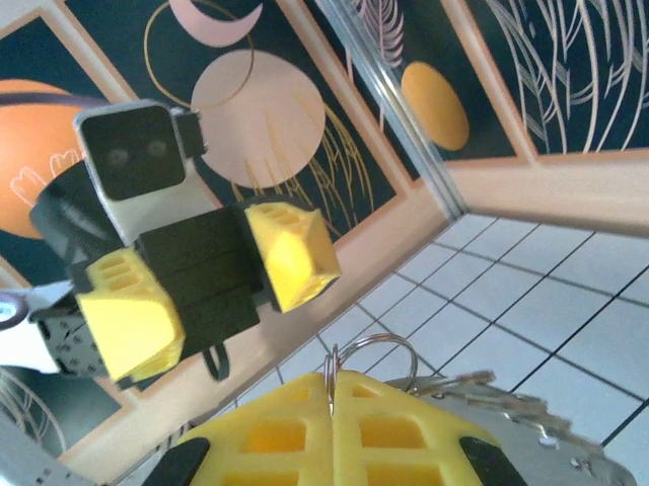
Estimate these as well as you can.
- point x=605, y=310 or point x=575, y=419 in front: point x=575, y=419
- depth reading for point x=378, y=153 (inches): 32.8
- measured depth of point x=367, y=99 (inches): 31.7
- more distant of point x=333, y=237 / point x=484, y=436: point x=333, y=237
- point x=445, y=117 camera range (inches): 28.6
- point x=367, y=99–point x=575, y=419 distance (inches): 25.6
